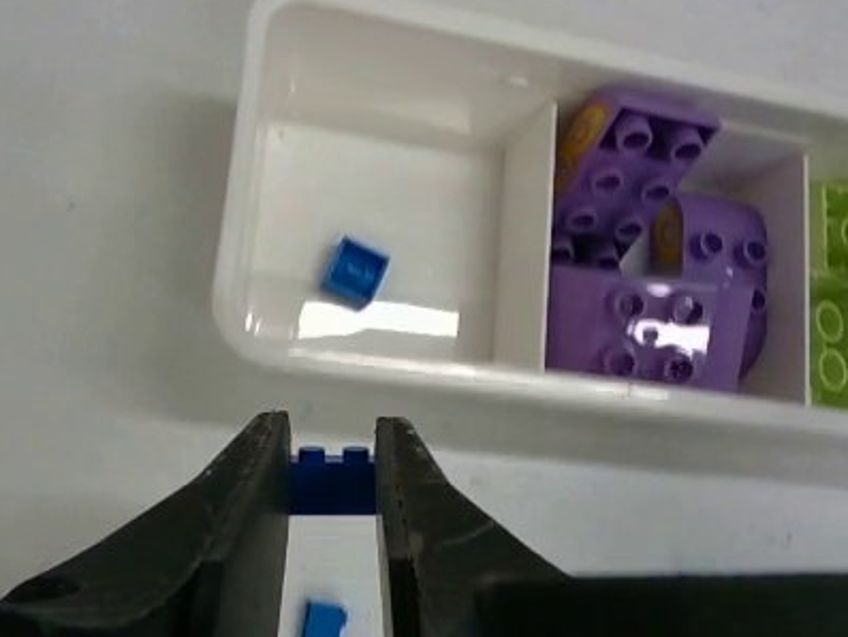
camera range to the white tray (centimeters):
26
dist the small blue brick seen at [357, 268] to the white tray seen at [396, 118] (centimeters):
5
